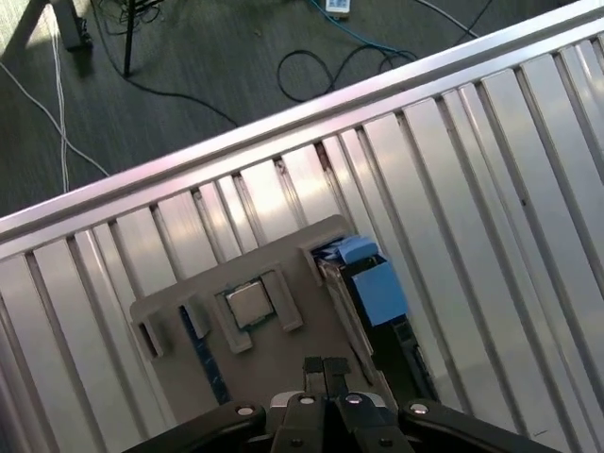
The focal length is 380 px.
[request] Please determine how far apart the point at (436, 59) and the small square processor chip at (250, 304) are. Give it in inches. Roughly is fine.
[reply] About 11in apart.
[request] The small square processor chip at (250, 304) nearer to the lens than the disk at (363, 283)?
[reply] no
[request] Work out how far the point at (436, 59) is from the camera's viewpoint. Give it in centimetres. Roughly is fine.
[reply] Roughly 34cm from the viewpoint.
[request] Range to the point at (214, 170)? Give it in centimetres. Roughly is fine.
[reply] Somewhere near 34cm.
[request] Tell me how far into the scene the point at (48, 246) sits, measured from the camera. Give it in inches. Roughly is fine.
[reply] Roughly 13in.
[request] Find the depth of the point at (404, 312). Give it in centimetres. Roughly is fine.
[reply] Roughly 18cm.
